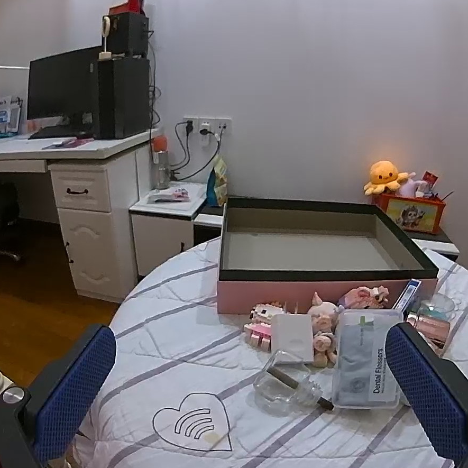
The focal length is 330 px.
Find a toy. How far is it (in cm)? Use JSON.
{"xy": [362, 297], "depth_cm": 33.6}
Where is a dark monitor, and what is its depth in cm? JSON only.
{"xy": [60, 80], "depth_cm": 138.5}
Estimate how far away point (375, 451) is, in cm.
20.5
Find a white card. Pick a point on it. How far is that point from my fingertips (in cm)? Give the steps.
Where the fingertips would meet: at (246, 316), depth ~ 13.1 cm
White card: at (292, 335), depth ~ 30.3 cm
Ahead = object depth - fingertip depth = 30.3 - 13.1 = 17.2 cm
Right of the fingertips ~ 4.4 cm
Down from the fingertips ~ 6.6 cm
Distance = sqrt(ahead**2 + right**2 + down**2) = sqrt(17.2**2 + 4.4**2 + 6.6**2) = 18.9 cm
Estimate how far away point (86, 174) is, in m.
1.157
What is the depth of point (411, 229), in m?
1.362
